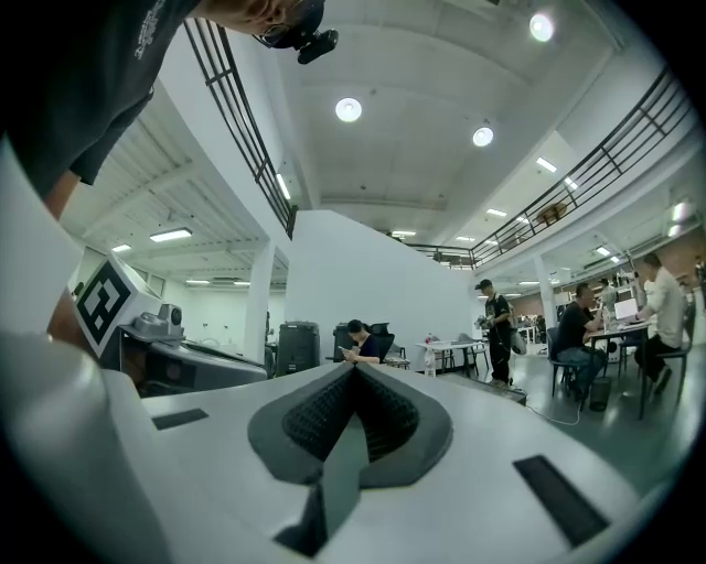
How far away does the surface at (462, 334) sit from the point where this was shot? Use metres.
3.119 metres.
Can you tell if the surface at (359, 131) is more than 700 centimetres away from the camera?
No.
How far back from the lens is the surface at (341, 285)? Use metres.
3.185 metres.
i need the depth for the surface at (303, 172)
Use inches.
157.7 inches.
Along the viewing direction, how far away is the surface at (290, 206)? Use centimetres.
373.6 centimetres.
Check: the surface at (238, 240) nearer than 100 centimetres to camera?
No.
